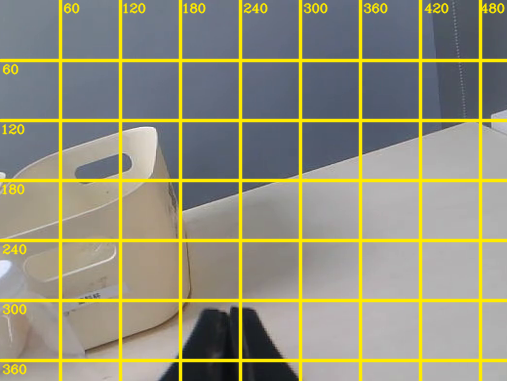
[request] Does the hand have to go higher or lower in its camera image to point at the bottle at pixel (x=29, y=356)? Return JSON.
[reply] {"value": "down"}
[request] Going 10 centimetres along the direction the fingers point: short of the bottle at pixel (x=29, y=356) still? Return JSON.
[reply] {"value": true}
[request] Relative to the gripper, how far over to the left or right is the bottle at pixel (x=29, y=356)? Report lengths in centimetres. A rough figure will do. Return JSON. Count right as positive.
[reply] {"right_cm": -13}
